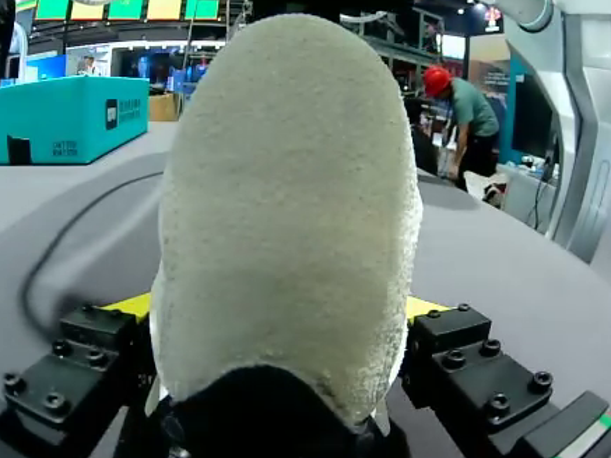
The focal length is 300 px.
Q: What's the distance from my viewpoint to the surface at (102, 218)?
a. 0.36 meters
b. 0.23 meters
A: b. 0.23 meters
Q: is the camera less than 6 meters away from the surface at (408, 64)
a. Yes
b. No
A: a. Yes
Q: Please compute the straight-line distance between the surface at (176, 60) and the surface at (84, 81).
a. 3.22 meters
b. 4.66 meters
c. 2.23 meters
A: b. 4.66 meters
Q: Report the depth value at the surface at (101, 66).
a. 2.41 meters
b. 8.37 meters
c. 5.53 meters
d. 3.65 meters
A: d. 3.65 meters
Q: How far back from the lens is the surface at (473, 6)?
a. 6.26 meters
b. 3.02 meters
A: b. 3.02 meters
